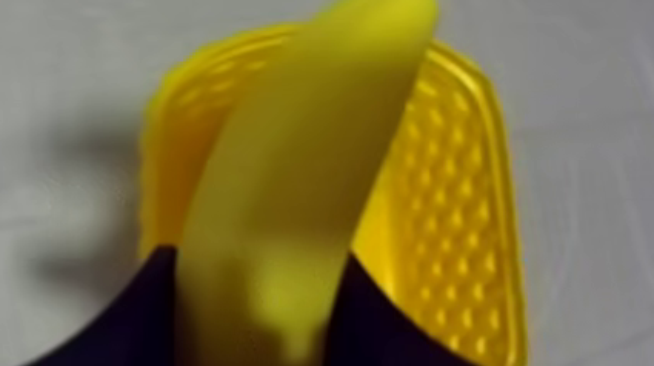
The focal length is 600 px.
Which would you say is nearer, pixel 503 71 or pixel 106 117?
pixel 106 117

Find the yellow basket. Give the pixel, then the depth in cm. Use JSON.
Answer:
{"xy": [451, 225], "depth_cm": 33.9}

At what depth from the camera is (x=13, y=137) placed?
0.333 m

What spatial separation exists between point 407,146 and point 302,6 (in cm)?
12.1

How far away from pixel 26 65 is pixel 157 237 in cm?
18.2

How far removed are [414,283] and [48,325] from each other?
22.3 centimetres

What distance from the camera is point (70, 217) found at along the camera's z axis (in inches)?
13.16

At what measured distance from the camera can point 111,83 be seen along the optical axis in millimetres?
354

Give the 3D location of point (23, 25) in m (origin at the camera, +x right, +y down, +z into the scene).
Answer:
(-0.197, -0.103, 0.345)

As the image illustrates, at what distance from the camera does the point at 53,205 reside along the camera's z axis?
13.10 inches

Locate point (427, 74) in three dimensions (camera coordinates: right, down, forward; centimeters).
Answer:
(5.5, -5.8, 31.9)

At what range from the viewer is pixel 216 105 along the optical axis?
289 millimetres

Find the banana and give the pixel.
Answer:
(310, 156)

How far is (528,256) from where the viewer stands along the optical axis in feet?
1.334

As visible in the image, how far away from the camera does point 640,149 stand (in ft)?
1.485

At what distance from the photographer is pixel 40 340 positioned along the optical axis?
12.51 inches

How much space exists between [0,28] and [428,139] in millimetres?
283

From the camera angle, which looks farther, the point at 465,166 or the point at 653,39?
the point at 653,39

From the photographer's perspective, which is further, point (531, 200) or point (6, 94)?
point (531, 200)
